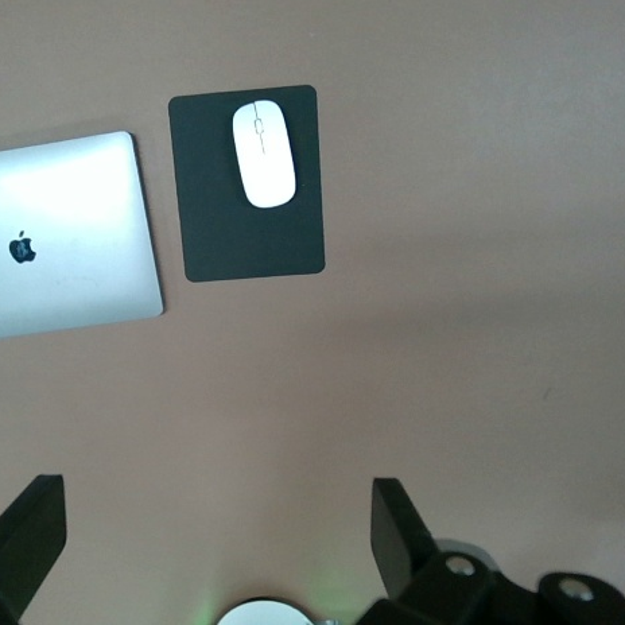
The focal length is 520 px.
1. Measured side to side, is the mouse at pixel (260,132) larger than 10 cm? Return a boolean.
False
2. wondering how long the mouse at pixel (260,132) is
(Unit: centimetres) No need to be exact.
12 cm
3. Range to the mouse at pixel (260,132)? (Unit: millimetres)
563 mm
